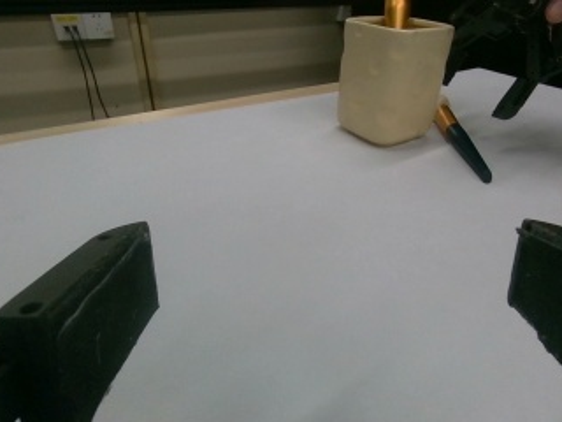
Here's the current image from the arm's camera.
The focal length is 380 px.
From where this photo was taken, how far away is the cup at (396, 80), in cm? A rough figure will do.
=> 34 cm
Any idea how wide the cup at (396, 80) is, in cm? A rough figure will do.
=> 9 cm
